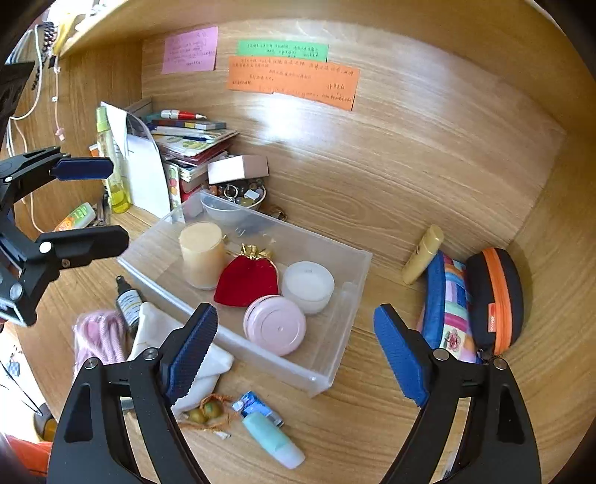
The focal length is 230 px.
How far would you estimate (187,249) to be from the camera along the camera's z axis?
24.0 cm

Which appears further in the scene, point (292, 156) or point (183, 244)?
point (292, 156)

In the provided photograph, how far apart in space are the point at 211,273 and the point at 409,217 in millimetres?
294

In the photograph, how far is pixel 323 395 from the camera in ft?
0.69

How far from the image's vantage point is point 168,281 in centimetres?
28.2

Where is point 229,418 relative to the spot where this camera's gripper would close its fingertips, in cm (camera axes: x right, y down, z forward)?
(-6.6, 13.5, 4.7)

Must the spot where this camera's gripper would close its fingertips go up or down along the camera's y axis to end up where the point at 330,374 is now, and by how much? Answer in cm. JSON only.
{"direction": "down", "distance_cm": 6.2}

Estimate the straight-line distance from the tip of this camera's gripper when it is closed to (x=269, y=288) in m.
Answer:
0.15

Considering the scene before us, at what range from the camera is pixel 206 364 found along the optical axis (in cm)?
19.6

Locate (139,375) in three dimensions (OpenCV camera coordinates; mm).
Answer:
(-51, 42, 54)

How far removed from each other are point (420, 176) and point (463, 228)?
4.36 inches

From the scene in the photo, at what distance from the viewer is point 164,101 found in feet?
1.16

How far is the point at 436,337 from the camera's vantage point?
210mm

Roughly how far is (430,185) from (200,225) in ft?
1.04

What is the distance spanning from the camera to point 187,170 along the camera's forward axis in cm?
30.8

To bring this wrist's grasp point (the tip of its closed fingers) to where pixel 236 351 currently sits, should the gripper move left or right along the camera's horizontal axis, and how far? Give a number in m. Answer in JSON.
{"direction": "left", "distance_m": 0.059}

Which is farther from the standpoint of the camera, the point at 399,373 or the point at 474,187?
the point at 474,187

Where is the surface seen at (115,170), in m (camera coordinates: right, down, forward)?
(-0.333, -0.143, 0.316)

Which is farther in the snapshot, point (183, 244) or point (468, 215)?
point (468, 215)

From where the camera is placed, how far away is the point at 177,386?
6.0cm

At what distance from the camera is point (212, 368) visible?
195 millimetres

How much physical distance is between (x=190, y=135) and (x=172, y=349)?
0.34 meters

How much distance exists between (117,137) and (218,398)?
0.38 meters

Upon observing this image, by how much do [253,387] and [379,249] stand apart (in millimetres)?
293

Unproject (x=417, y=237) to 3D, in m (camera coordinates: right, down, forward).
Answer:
(0.200, -0.015, 0.336)

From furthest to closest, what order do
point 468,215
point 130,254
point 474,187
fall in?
point 468,215 > point 474,187 > point 130,254

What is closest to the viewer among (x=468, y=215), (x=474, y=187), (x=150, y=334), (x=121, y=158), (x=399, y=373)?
(x=399, y=373)
